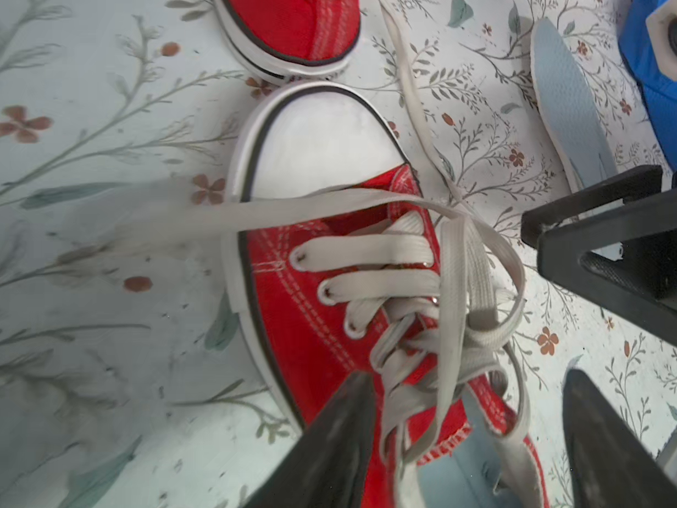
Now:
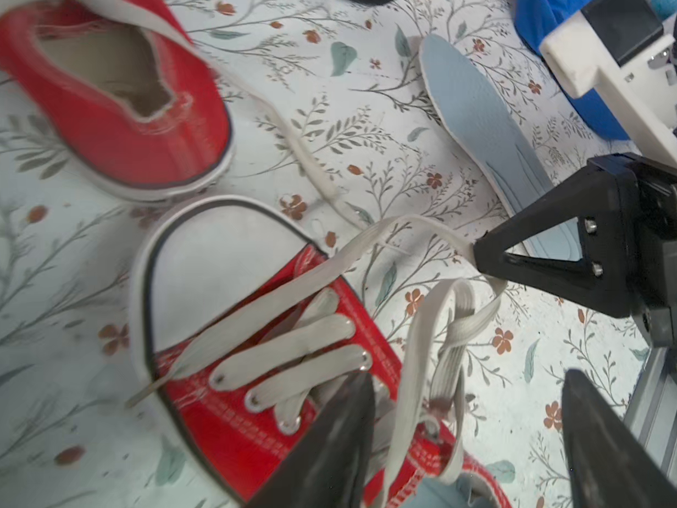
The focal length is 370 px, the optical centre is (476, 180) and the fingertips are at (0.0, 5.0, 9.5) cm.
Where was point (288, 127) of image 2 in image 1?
[405, 53]
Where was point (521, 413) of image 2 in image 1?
[551, 424]
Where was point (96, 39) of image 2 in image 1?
out of view
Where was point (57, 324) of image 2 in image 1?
[160, 156]
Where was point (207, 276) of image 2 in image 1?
[315, 153]
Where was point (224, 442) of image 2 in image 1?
[286, 324]
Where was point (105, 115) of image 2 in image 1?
out of view
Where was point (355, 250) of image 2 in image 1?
[434, 193]
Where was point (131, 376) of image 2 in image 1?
[213, 228]
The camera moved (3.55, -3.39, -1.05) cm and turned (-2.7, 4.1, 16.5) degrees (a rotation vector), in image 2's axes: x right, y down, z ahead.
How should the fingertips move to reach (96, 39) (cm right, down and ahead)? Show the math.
Same point in image 1: out of view, so can't triangulate
Depth by eye ~ 16.3 cm
Right of the camera ~ -16.8 cm
Down from the camera ~ -5.8 cm
Offset = (right, down, depth) - fingertips = (-16.8, -5.8, 16.3) - (0.0, 5.0, 9.5) = (-16.8, -10.8, 6.8) cm
Between the fingers? no
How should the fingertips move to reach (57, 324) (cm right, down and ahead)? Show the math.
Same point in image 1: (160, 156)
Lens distortion: small, but non-square pixels can throw off triangulation
Depth by eye ~ 15.3 cm
Right of the camera ~ -17.4 cm
Down from the camera ~ 5.6 cm
Offset = (right, down, depth) - fingertips = (-17.4, 5.6, 15.3) - (0.0, 5.0, 9.5) = (-17.4, 0.6, 5.8) cm
Between the fingers? no
